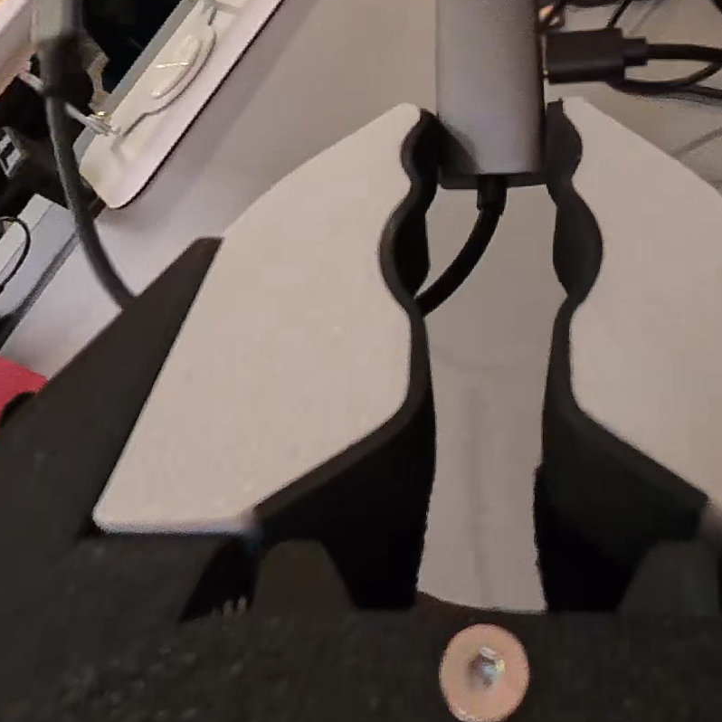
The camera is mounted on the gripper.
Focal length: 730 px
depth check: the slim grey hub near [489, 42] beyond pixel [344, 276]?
Yes
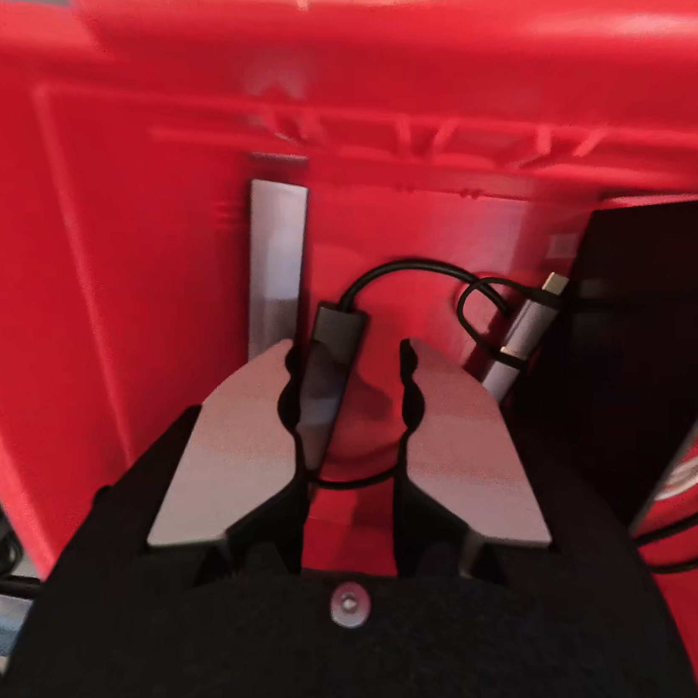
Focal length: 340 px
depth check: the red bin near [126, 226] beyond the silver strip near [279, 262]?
No
